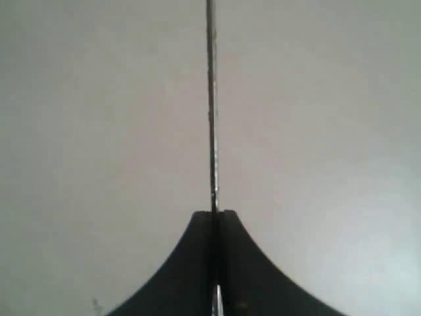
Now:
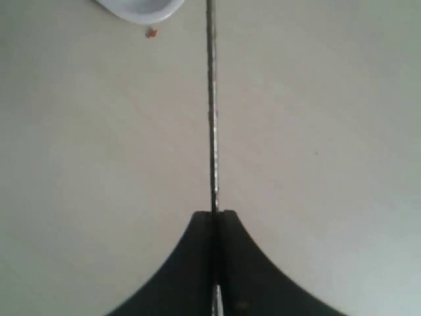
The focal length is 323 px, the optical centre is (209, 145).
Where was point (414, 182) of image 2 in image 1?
[372, 112]
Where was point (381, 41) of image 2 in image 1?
out of view
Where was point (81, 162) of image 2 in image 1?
[19, 99]
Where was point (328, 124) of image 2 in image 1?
[289, 53]
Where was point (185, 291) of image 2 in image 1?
on the gripper
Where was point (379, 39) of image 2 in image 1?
out of view
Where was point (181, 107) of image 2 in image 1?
[129, 36]
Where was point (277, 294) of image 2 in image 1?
on the gripper
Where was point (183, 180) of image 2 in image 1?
[136, 117]
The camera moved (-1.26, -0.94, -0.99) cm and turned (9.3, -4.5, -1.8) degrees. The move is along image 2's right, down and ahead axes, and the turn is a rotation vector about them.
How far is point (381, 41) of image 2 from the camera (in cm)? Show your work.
In image 1: out of view, so can't triangulate
Depth by eye ≈ 26.2 cm
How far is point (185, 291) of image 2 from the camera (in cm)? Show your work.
In image 1: it moves with the camera, so can't triangulate
Depth by eye ≈ 7.0 cm
